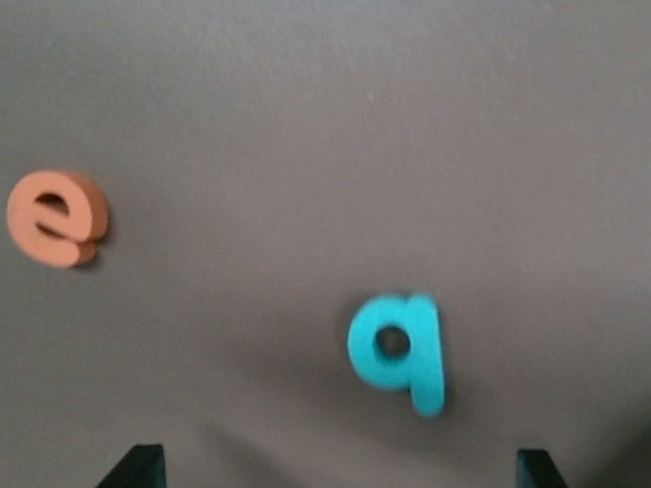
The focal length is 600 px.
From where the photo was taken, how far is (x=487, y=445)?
0.166 metres

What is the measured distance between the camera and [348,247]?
0.166 m

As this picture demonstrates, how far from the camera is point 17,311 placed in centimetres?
18.9

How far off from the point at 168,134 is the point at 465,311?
0.314 ft

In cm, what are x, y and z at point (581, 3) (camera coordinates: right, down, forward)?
(6.5, -6.1, 14.6)

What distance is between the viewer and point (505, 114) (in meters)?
0.153

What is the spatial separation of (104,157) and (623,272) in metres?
0.147

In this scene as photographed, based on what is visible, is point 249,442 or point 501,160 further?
point 249,442

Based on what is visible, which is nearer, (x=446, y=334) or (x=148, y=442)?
(x=446, y=334)

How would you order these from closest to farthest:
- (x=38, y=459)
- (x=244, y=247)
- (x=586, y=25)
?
1. (x=586, y=25)
2. (x=244, y=247)
3. (x=38, y=459)

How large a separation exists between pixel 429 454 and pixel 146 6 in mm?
147

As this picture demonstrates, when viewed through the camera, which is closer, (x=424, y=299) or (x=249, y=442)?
(x=424, y=299)

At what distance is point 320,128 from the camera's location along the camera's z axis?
0.163 m

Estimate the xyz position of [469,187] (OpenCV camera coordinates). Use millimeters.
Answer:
(39, -15, 158)

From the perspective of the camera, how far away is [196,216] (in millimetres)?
174

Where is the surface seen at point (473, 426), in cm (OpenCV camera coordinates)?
(4.2, 5.2, 16.6)

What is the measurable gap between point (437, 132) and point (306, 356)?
0.238ft

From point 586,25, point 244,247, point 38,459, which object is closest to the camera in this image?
point 586,25

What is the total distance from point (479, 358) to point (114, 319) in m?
0.106

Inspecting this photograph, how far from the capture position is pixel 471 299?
0.162 meters

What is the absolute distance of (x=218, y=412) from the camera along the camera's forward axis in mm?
181

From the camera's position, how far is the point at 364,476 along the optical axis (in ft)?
0.574
